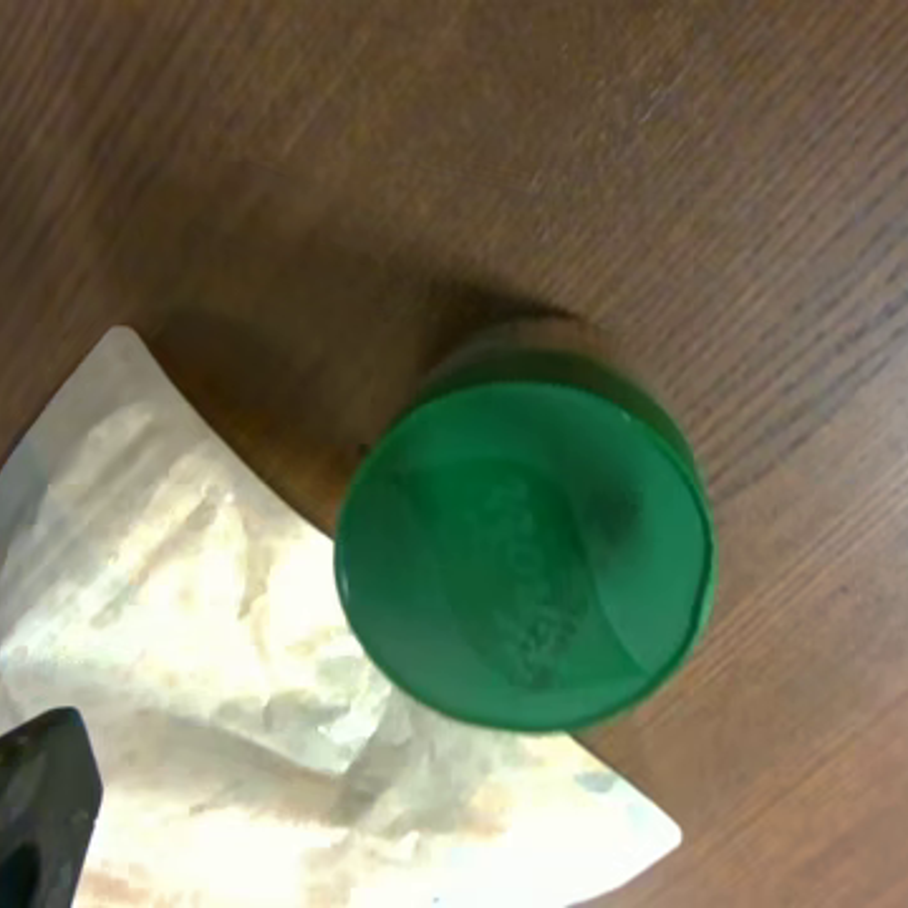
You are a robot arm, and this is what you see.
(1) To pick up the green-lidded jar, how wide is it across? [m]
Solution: 0.065
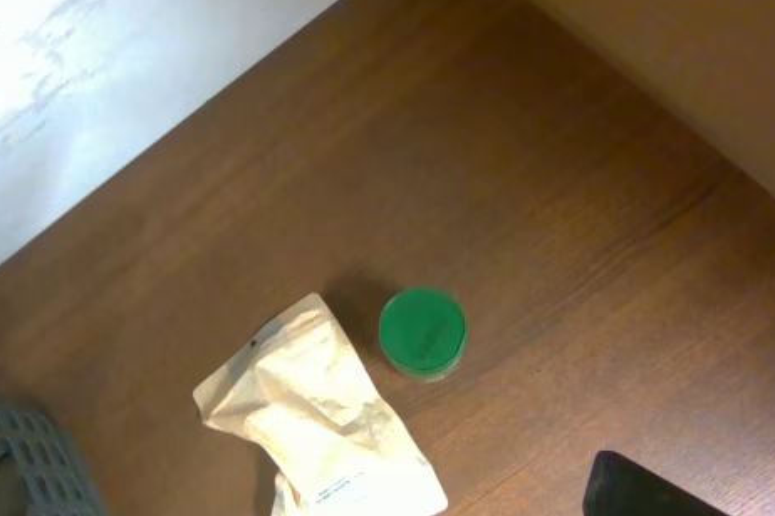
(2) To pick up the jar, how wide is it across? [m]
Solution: 0.067
